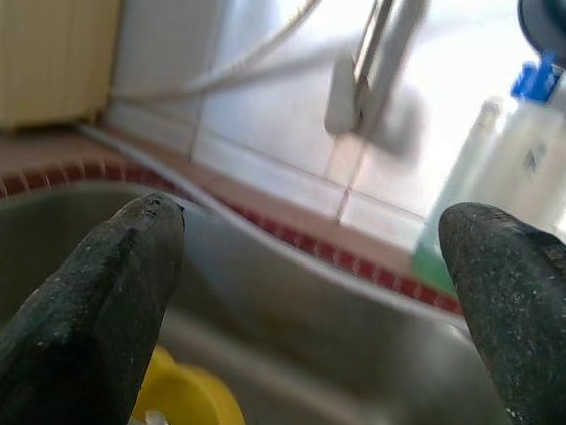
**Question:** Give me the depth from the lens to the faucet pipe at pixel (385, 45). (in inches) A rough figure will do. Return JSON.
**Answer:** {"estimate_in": 15}

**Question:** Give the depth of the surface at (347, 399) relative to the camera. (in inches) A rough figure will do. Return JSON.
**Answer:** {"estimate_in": 15}

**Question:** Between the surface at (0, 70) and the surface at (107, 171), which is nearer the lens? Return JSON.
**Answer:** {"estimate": "surface at (0, 70)"}

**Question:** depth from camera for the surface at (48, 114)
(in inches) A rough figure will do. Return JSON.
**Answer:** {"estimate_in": 15}

